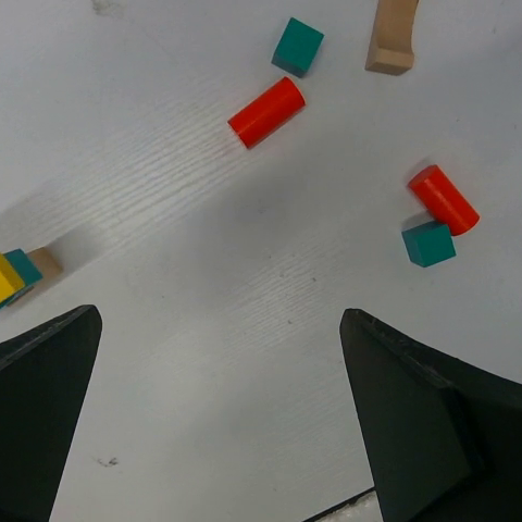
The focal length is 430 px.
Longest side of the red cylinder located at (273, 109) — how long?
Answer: 49 mm
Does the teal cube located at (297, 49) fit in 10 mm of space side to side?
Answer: no
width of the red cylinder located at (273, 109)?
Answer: 23 mm
